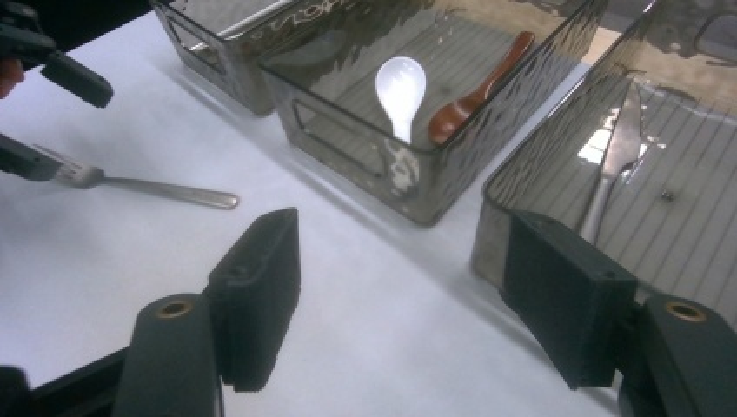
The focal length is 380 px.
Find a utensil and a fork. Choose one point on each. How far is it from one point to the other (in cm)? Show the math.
Utensil: pixel (400, 75), depth: about 32.3 cm
Fork: pixel (80, 176), depth: about 31.8 cm
Offset in the image plane: about 28.5 cm
Depth offset = 32.3 - 31.8 = 0.5 cm
Straight-line distance = sqrt(offset in the image plane^2 + depth offset^2) = sqrt(28.5^2 + 0.5^2) = 28.5 cm
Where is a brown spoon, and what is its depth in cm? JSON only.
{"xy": [456, 110], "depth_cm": 29.3}
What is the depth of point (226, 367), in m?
0.067
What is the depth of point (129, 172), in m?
0.321
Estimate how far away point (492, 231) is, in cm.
19.2
